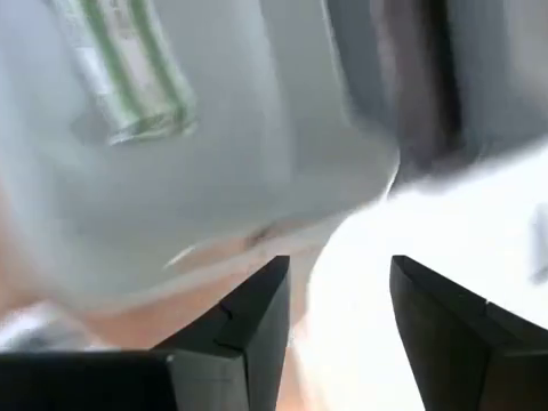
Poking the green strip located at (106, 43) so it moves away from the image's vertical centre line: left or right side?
right
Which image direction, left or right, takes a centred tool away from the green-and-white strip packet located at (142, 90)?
right
